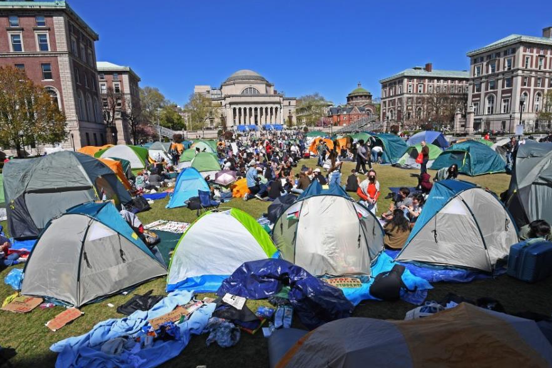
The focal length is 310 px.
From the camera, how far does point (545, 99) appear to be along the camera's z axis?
174 ft

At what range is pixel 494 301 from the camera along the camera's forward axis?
422cm

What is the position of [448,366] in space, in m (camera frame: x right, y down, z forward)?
(1.06, 1.12, 1.92)

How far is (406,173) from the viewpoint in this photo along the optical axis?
55.1 feet

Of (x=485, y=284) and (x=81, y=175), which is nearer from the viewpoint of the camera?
(x=485, y=284)

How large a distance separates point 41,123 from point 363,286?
2881cm

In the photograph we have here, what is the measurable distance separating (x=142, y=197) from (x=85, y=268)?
7213mm

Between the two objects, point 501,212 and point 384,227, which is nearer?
point 501,212

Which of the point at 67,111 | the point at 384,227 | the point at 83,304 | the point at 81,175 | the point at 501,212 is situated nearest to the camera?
the point at 83,304

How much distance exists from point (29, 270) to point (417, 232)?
725 cm

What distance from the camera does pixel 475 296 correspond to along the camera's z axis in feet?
17.0

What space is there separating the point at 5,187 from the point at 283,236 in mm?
8055

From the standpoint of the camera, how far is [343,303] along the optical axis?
15.3 feet

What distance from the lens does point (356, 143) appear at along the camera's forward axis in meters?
22.5

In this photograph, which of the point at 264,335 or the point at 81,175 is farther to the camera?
the point at 81,175

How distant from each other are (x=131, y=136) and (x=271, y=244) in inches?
2039

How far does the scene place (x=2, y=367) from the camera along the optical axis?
392cm

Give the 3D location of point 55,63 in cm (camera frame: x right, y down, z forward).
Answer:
(-2337, -1274, 3309)

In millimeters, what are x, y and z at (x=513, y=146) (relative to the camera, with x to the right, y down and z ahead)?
(13892, -2196, 18349)

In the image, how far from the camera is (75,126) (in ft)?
112

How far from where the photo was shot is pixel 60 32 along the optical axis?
3272cm

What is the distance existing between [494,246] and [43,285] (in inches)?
326

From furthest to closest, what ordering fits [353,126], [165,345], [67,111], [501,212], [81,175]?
[353,126], [67,111], [81,175], [501,212], [165,345]
